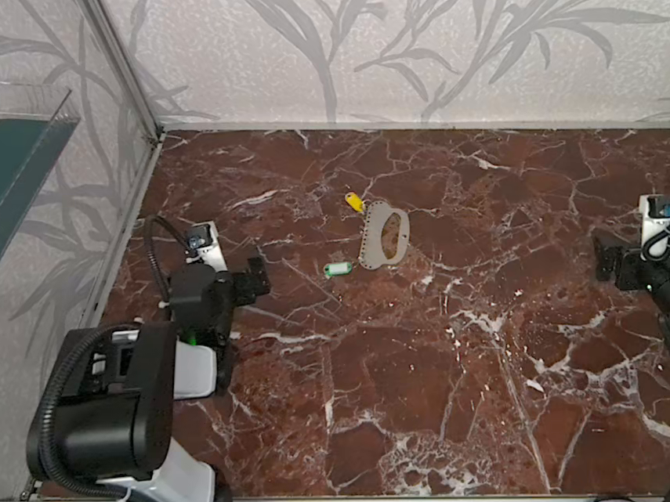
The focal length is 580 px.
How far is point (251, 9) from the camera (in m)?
1.060
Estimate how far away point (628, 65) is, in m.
1.172
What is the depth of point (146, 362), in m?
0.492
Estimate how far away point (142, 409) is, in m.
0.463
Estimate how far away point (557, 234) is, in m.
1.071
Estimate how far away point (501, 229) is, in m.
1.078
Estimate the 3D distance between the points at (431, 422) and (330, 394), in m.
0.158
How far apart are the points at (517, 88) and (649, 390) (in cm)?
62.8
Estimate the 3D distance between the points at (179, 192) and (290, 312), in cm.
35.9
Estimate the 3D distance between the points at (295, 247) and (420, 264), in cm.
22.9
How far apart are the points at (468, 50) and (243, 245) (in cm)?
57.2
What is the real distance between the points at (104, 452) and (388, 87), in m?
0.880
